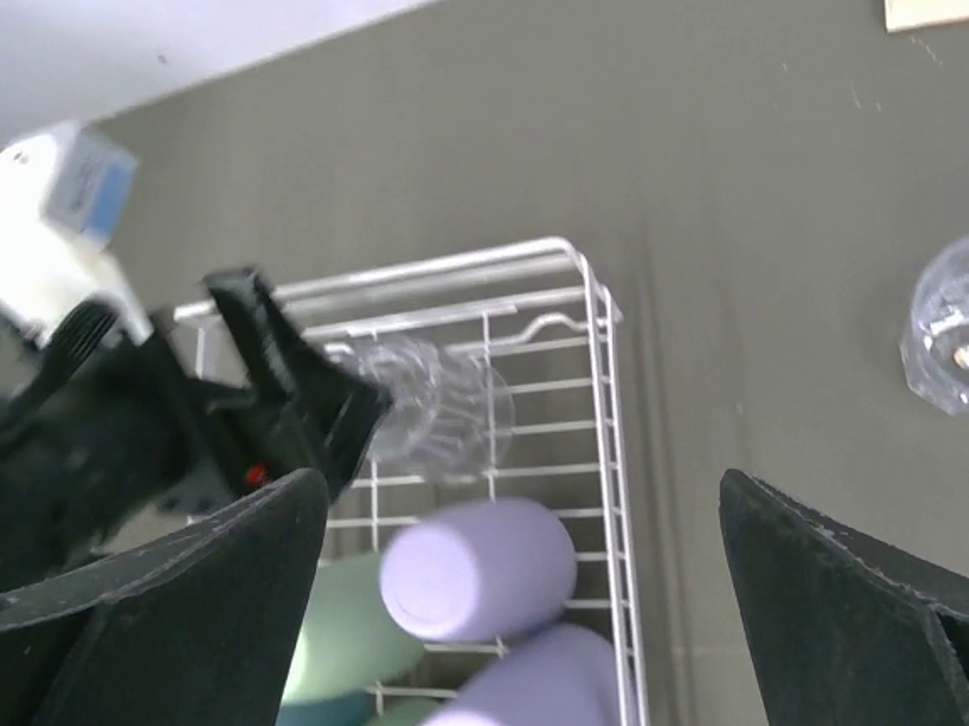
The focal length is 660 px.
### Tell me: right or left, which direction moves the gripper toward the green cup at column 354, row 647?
Left

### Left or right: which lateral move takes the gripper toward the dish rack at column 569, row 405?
Right

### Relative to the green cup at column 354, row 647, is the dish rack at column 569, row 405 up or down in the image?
Up

